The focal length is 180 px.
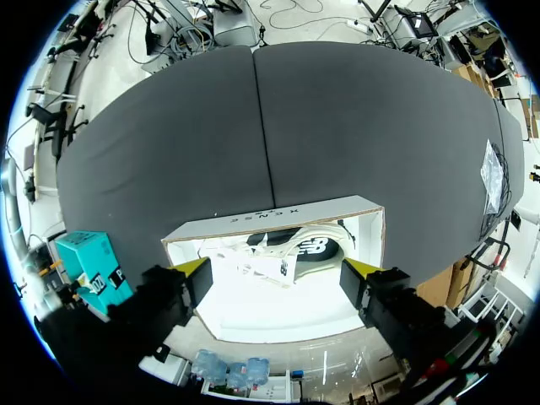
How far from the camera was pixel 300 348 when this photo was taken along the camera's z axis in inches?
12.64

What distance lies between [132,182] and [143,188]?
0.05 m

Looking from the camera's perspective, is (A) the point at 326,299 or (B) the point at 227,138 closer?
(B) the point at 227,138

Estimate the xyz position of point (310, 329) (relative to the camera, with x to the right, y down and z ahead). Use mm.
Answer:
(88, 310, 332)

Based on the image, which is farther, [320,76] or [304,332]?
[304,332]

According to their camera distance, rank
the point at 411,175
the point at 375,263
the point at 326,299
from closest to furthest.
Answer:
the point at 375,263, the point at 411,175, the point at 326,299

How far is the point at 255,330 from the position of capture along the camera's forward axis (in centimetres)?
35.5

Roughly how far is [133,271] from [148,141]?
41.7 cm

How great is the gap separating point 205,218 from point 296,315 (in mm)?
316

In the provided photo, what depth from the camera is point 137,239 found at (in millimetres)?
385

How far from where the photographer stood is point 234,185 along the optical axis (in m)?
0.34

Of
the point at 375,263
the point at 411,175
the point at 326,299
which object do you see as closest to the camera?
the point at 375,263

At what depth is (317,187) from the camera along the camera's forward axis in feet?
1.11

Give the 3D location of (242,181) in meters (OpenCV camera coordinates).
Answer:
(-0.061, -0.033, 0.342)

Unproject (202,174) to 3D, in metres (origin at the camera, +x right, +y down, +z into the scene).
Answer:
(-0.147, -0.050, 0.342)

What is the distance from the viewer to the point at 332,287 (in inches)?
14.35

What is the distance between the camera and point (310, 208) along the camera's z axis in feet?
1.00

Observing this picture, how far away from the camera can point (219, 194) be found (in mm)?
349

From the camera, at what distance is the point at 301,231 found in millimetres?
251

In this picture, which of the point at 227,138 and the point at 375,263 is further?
the point at 227,138

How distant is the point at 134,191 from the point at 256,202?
1.075 ft

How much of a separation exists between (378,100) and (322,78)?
132 millimetres

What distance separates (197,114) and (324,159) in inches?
10.84
